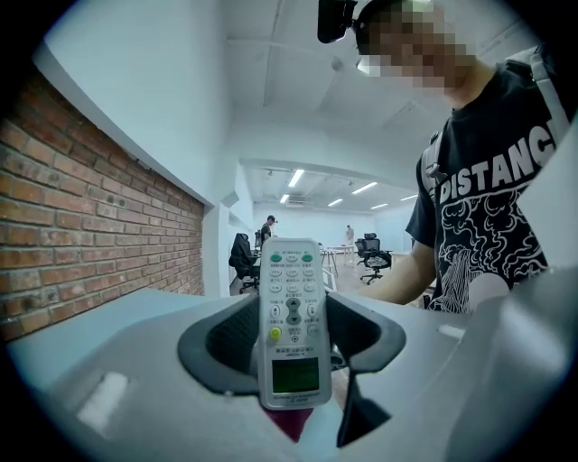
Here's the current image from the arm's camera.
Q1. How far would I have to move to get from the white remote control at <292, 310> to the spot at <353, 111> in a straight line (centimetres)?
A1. I'd say 321.2 cm.

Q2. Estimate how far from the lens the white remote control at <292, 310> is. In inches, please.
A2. It's about 3.2 in away.

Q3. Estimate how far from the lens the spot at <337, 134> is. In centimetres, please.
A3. 194.0 cm or so.

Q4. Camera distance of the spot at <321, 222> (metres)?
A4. I'd say 4.309 m.

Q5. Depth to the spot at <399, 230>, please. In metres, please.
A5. Approximately 3.767 m.

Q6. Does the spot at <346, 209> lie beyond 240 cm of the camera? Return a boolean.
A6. true

